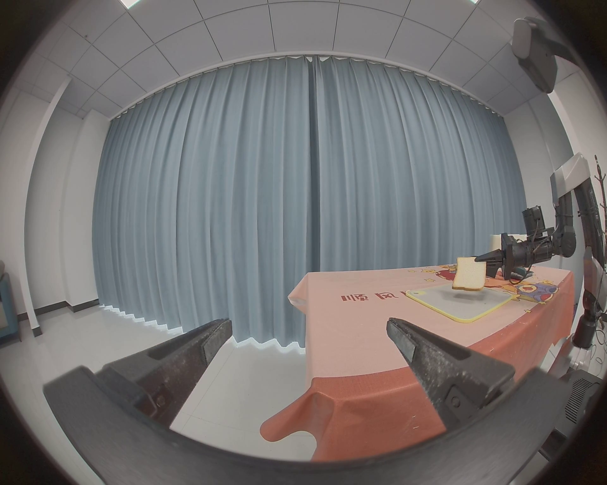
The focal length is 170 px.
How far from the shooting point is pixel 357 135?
1183 mm

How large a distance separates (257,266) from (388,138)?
4.903 ft

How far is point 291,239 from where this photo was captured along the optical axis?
1.193 metres

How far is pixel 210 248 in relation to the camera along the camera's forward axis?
121.2 cm

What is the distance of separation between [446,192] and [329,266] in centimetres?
127.3

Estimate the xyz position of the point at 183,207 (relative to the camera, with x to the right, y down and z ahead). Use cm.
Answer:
(-102.6, -28.9, 120.8)

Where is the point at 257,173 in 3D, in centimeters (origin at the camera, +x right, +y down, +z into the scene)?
(-34.8, -51.5, 117.4)

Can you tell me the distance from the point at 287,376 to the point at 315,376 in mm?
1126

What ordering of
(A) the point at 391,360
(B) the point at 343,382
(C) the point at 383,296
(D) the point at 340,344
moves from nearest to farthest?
(B) the point at 343,382
(A) the point at 391,360
(D) the point at 340,344
(C) the point at 383,296

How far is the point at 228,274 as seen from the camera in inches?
47.80

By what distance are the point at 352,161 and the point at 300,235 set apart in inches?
28.09

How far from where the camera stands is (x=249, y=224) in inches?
47.58

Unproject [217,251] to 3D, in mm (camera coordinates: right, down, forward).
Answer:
(-680, 86, 1225)

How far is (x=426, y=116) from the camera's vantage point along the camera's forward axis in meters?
1.159

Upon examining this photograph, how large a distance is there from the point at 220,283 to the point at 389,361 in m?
1.344

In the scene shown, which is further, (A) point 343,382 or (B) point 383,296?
(B) point 383,296

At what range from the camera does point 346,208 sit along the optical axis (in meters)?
1.175

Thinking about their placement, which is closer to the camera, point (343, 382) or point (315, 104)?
point (343, 382)

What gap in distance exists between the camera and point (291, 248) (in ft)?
3.919

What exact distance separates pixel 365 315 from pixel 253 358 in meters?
1.247

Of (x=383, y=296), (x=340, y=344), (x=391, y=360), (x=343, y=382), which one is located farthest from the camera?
(x=383, y=296)

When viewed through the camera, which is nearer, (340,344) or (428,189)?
(340,344)

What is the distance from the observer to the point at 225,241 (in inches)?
47.83
